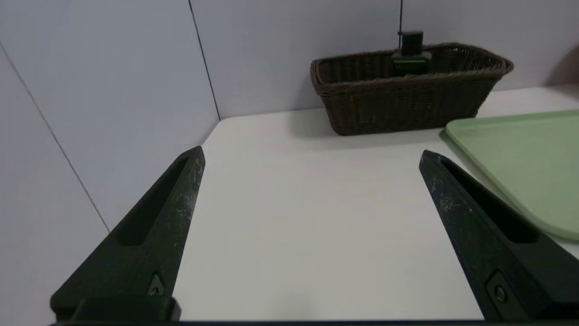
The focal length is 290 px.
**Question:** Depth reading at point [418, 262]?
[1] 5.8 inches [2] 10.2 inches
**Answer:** [2] 10.2 inches

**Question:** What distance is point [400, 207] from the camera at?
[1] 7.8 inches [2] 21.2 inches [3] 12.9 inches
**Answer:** [3] 12.9 inches

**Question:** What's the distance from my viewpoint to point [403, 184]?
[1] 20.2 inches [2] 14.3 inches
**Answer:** [2] 14.3 inches

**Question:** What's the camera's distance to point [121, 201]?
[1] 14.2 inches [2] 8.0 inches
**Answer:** [1] 14.2 inches

